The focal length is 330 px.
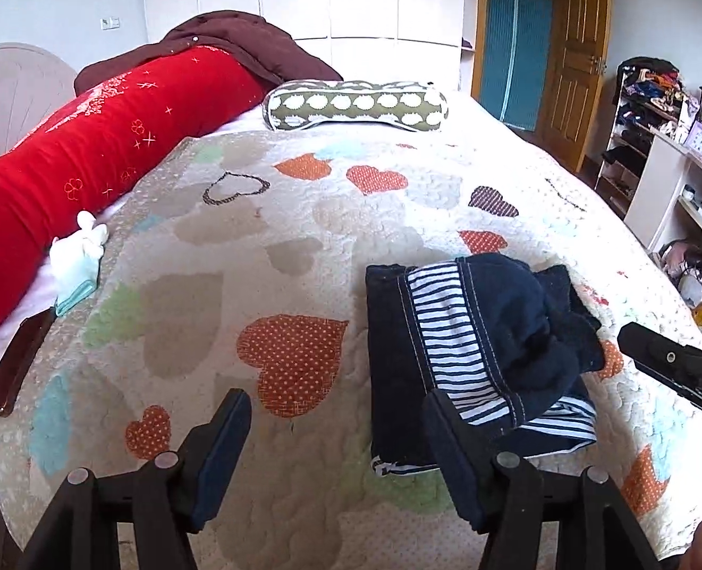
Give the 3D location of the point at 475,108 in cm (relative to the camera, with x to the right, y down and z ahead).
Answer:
(44.2, -62.9, 98.1)

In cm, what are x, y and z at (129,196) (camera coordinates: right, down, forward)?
(-40.2, -17.2, 48.6)

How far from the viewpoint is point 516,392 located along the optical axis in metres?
0.159

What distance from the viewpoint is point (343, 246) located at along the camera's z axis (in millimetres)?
346

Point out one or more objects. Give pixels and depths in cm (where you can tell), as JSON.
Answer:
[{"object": "dark phone", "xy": [16, 358]}, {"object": "long red bolster", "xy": [47, 189]}, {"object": "heart-patterned quilt", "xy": [286, 248], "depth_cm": 34.3}, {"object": "green spotted pillow", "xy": [356, 105], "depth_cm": 64.8}, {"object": "maroon cloth", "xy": [239, 47], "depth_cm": 71.3}, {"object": "white glove", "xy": [75, 257], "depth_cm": 31.3}]

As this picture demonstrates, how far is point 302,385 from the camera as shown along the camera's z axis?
22.4cm

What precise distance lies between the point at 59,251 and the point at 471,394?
0.499 m

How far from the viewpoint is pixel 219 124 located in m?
0.754

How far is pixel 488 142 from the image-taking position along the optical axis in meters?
0.649

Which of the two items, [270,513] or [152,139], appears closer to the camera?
[270,513]

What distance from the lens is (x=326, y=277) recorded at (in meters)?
0.310

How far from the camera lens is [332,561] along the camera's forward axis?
140 mm

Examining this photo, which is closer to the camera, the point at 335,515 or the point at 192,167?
the point at 335,515

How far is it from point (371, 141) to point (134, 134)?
0.444 m

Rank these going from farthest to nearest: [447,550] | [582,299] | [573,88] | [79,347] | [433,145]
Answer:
[573,88] > [433,145] > [582,299] > [79,347] > [447,550]

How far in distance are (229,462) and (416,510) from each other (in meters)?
0.143

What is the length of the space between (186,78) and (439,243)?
65.0 cm

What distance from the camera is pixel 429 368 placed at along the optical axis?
7.30 inches
